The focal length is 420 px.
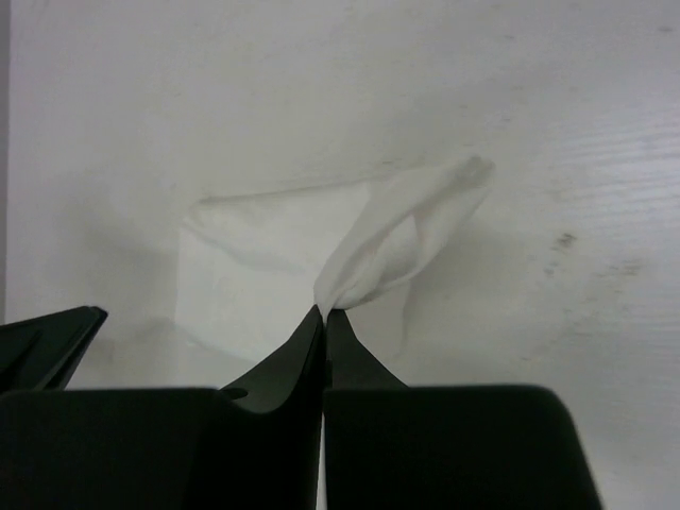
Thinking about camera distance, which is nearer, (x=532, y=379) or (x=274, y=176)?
(x=532, y=379)

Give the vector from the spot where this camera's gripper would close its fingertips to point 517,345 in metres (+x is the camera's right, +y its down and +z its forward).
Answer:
(0.102, 0.029, 0.080)

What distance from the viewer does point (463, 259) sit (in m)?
0.246

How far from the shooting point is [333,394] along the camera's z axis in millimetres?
35

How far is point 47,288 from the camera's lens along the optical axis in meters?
0.533

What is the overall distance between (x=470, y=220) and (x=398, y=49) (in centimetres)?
12.3

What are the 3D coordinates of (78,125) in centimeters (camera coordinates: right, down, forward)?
(-31.7, -16.0, 49.7)

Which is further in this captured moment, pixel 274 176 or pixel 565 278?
pixel 274 176

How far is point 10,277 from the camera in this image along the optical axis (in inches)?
23.55

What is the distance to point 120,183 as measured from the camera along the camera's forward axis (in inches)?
17.46

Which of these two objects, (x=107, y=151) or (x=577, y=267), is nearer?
(x=577, y=267)

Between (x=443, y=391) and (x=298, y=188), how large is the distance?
290mm

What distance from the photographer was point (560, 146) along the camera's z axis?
8.63 inches

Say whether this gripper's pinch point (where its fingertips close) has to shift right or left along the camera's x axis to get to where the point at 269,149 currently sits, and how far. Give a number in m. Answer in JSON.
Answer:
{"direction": "left", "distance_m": 0.052}

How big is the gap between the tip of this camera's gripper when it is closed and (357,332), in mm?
139

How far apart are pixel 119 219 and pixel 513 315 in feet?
1.319

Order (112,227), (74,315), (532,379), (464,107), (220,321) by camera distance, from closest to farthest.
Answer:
(532,379)
(464,107)
(74,315)
(220,321)
(112,227)

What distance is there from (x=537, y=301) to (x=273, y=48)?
269 mm

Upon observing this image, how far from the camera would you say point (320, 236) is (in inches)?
11.86

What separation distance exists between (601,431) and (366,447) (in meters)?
0.230

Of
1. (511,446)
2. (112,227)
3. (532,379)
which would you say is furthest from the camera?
(112,227)

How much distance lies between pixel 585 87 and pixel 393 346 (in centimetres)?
18.1

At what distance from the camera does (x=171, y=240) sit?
39.4 cm

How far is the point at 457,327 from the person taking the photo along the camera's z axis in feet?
0.811

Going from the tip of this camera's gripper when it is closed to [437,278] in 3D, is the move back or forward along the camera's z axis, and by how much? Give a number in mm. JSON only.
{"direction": "forward", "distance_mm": 105}

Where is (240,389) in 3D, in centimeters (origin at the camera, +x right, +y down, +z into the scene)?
(-1.9, 2.4, 7.7)

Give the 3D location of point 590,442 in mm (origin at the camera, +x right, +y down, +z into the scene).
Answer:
(126, 93, 210)
